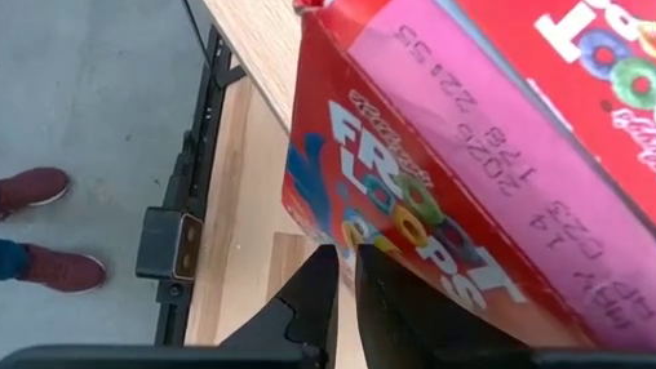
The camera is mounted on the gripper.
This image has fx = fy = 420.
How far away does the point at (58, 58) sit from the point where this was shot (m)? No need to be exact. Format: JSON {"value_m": 1.22}
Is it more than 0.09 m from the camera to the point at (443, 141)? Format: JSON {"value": false}
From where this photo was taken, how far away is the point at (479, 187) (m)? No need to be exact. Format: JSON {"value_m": 0.07}
